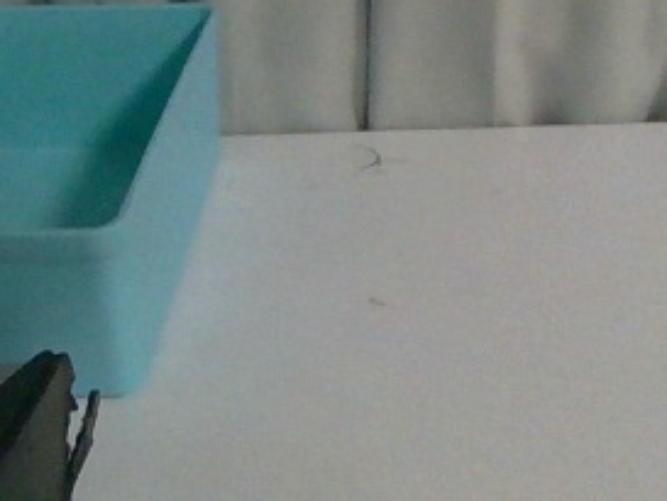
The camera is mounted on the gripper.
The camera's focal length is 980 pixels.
Operator: Work out how far the spot at column 384, row 69 is from the camera's viewpoint. Measure in centimetres. Return JSON.
Robot: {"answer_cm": 62.7}
Operator: From this vantage point, how far off is the spot at column 174, row 411? Measure in centimetres. Return JSON.
Robot: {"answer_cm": 46.1}
Operator: Let me know the depth of the spot at column 629, row 128. Measure in centimetres. Return JSON.
Robot: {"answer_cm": 65.0}
Operator: Which one is more distant from the lens: the spot at column 472, row 265 or the spot at column 245, row 128? Return JSON.
Robot: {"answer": "spot at column 245, row 128"}
Operator: Quick check: how far is the spot at column 384, row 69 from the spot at column 472, row 265? Measure in centimetres. Return JSON.
Robot: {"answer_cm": 15.8}
Operator: Distance of the spot at column 282, row 362 from the lens? Measure in centimetres. Return JSON.
Robot: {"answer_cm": 48.5}
Operator: Let me check the distance from the spot at column 282, row 362 to the spot at column 245, row 128. Measure in centimetres. Return JSON.
Robot: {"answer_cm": 22.1}
Operator: Using depth, how far is the spot at column 629, row 128 from the spot at column 174, row 411? Measure in centimetres. Return JSON.
Robot: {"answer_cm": 36.7}
